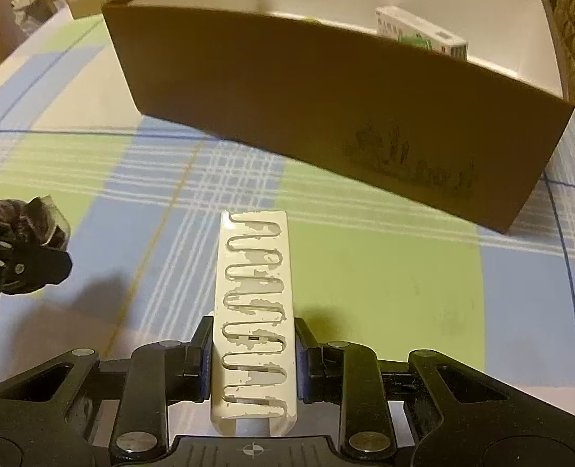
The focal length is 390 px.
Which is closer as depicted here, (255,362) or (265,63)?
(255,362)

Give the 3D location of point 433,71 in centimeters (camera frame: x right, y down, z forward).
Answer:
(8.0, -8.7, 19.3)

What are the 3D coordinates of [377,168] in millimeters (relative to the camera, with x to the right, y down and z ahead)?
(64, -45, 273)

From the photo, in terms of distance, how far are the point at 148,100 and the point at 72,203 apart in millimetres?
117

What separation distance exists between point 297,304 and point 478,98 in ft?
0.52

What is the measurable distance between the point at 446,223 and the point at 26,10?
50.07 inches

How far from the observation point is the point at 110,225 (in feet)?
0.92

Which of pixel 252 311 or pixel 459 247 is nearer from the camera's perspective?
pixel 252 311

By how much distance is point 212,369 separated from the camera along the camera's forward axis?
0.365 feet

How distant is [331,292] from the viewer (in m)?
0.24

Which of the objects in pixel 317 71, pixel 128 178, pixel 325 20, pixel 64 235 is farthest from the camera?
pixel 325 20

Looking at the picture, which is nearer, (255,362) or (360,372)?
(360,372)

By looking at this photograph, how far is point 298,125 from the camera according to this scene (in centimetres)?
27.6

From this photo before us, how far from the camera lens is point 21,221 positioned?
0.559 feet

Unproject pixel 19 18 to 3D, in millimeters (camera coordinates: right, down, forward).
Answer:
(-794, -660, 871)

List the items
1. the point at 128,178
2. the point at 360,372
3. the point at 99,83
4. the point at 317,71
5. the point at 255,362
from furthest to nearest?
the point at 99,83, the point at 128,178, the point at 317,71, the point at 255,362, the point at 360,372

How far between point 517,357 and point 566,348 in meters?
0.04

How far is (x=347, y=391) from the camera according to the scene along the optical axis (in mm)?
76

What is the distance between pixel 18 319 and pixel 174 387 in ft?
0.71

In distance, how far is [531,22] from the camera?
1.037ft

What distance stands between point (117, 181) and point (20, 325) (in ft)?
0.47

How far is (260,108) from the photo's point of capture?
0.28 m

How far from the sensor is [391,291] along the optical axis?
0.785ft
